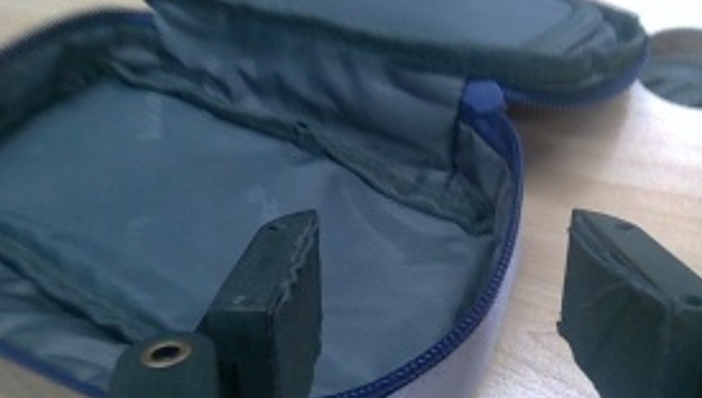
### Give me the depth of the spot at pixel (121, 241).
About 20.4 cm.

### The spot at pixel (154, 31) vs the spot at pixel (251, 233): how much deeper into the scene is the first?
About 5.7 cm.

### What is the distance between the camera and the spot at pixel (562, 146)?
About 20.4 cm.

### I'd like the distance from the camera to the spot at pixel (514, 116).
About 21.7 cm.

